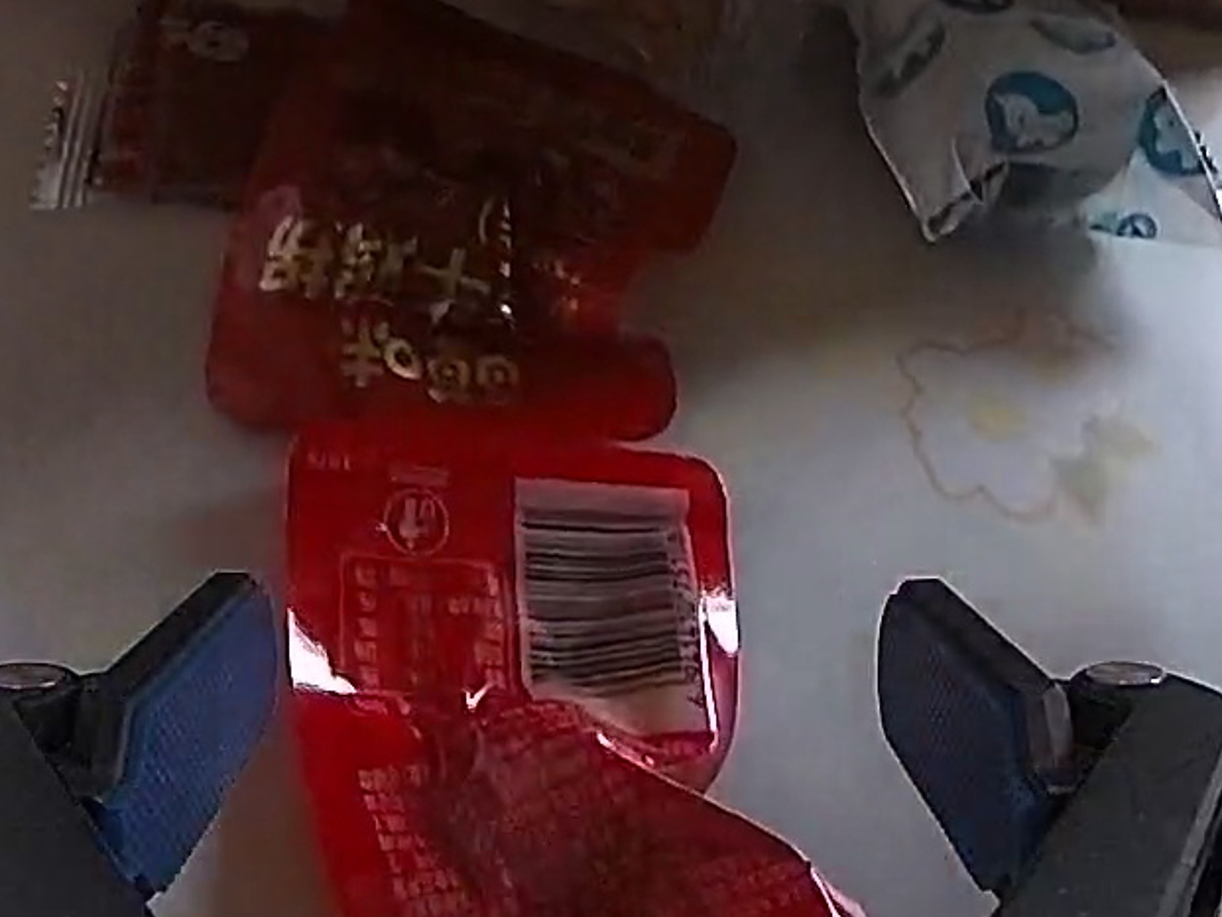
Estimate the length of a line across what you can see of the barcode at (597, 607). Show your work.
Physical span ≈ 2.3 cm
Edge pixels: (518, 610), (697, 604)
Span in the image = √((697 − 518)² + (610 − 604)²) = 179 px
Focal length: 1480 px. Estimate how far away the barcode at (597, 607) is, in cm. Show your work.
Depth = focal length × physical span ÷ span in the image = 1480 × 2.3 ÷ 179 = 19.0 cm
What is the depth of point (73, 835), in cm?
7.8
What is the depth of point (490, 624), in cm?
17.2
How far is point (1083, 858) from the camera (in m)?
0.075
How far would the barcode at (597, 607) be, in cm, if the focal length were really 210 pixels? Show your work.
Depth = focal length × physical span ÷ span in the image = 210 × 2.3 ÷ 179 = 2.7 cm
